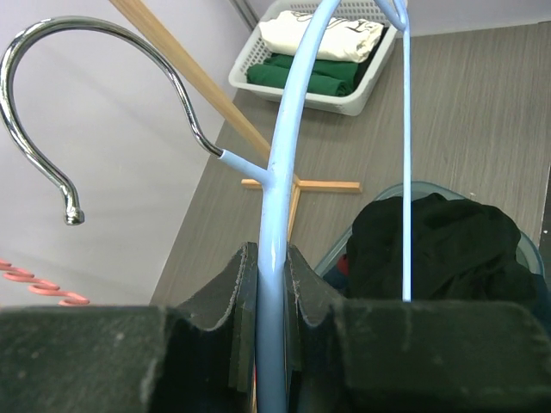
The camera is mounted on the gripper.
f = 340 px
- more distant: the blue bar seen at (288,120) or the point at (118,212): the point at (118,212)
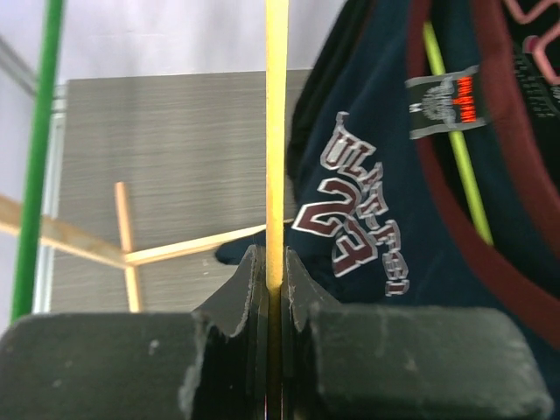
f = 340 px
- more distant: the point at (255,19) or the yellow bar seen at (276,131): the point at (255,19)
